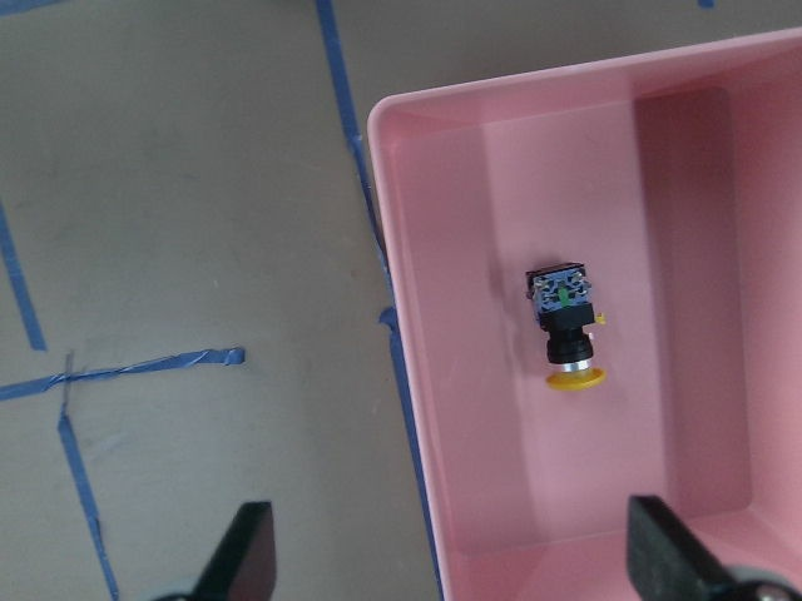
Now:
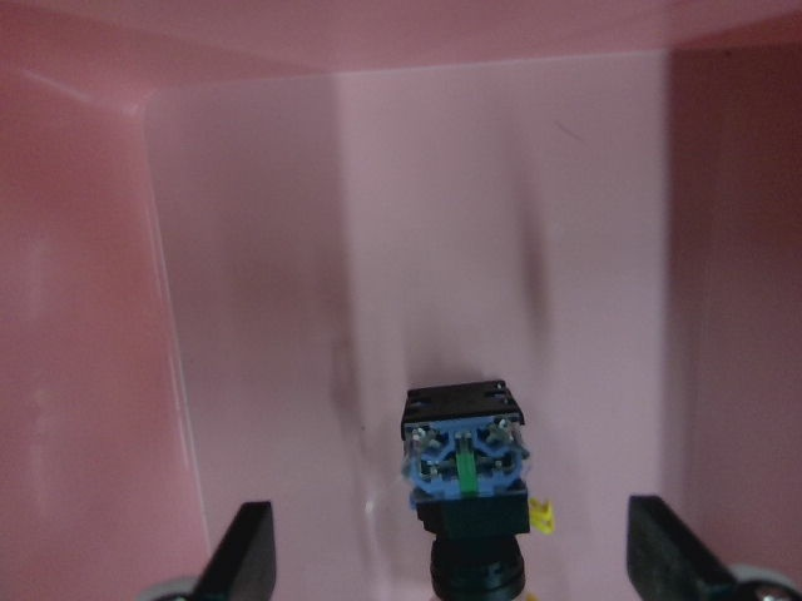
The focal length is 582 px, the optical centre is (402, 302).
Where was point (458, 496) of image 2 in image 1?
[560, 307]
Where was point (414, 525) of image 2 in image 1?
[535, 340]
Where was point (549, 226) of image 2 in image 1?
[586, 184]
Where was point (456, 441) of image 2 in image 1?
[557, 283]
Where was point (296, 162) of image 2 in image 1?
[466, 166]
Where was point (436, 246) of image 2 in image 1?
[534, 199]
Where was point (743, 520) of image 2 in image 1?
[697, 324]
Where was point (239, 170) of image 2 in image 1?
[440, 172]
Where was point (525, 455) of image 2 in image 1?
[589, 285]
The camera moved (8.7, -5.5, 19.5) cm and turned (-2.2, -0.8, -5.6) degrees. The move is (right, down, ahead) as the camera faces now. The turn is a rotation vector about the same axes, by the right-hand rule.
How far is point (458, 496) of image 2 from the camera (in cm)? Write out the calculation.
Match in image 1: (560, 307)
Lens distortion: small
With the camera's turn undone = (560, 307) rotated by (2.2, 0.8, 5.6) degrees = (569, 301)
Shift in y = 301 − 496 = -195 px
Pixels from centre = 301 − 302 = -1 px
Depth = (focal length × move down − pixels from centre × move ahead) / shift = (582 × (-5.5) − (-1) × 19.5) / (-195) = (-3201 − (-19.5)) / (-195) = -3181.5 / (-195) = 16.3 cm
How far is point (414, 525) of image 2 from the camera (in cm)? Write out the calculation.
Match in image 1: (535, 340)
Lens distortion: small
With the camera's turn undone = (535, 340) rotated by (2.2, 0.8, 5.6) degrees = (540, 331)
Shift in y = 331 − 525 = -194 px
Pixels from centre = 331 − 302 = 29 px
Depth = (focal length × move down − pixels from centre × move ahead) / shift = (582 × (-5.5) − 29 × 19.5) / (-194) = (-3201 − 565.5) / (-194) = -3766.5 / (-194) = 19.4 cm
